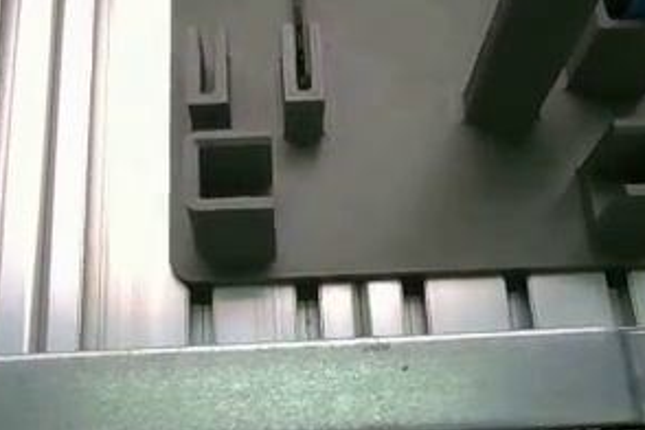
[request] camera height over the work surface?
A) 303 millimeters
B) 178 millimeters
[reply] A
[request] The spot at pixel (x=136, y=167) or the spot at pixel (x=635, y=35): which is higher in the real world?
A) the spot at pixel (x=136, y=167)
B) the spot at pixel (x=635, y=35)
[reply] B
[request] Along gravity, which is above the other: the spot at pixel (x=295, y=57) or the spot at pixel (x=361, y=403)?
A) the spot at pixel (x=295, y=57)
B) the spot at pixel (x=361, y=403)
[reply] B
